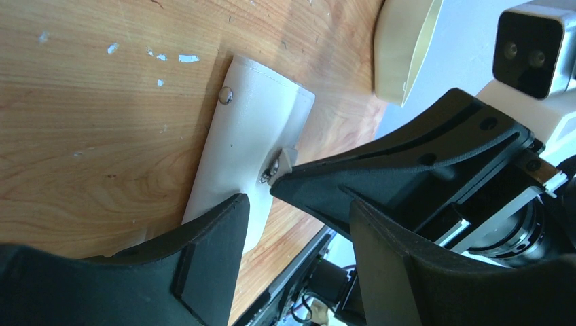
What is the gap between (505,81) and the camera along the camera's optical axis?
0.172 m

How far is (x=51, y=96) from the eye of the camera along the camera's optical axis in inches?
2.59

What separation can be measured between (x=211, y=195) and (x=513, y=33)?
17.8 centimetres

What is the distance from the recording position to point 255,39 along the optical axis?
4.93 inches

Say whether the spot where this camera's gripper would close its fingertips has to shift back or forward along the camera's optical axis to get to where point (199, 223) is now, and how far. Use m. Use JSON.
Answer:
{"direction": "back", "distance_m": 0.044}

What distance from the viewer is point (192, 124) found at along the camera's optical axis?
0.111 m

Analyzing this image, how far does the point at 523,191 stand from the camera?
0.139 m

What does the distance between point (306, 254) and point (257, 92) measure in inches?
14.31

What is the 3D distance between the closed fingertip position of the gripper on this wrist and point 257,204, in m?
0.026

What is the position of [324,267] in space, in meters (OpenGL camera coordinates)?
(0.051, -0.166, -0.482)

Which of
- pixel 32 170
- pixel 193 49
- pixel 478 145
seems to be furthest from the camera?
pixel 478 145

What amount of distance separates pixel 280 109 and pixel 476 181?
10.5 cm

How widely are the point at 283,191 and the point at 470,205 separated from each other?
0.101 meters

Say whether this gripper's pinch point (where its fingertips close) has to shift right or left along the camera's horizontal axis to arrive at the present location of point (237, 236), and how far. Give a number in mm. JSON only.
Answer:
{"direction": "left", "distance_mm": 27}

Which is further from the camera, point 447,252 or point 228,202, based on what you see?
point 228,202

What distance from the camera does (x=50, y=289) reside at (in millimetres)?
41

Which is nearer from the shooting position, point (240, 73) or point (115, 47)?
point (115, 47)

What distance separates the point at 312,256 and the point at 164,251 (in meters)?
0.426

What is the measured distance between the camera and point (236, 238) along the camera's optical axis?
0.144 m

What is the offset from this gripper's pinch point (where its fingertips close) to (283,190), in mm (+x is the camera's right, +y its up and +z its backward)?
(-4, 5, -8)

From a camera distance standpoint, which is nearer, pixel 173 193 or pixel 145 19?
pixel 145 19

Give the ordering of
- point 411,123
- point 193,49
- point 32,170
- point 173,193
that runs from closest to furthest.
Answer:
point 32,170 < point 193,49 < point 173,193 < point 411,123

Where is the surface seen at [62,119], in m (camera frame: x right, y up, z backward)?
(-0.055, 0.011, -0.070)

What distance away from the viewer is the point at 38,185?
71mm

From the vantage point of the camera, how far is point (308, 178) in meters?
0.154

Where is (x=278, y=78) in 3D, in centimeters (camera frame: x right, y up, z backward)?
(-0.7, 3.9, -13.0)

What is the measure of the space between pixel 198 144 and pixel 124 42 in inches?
1.96
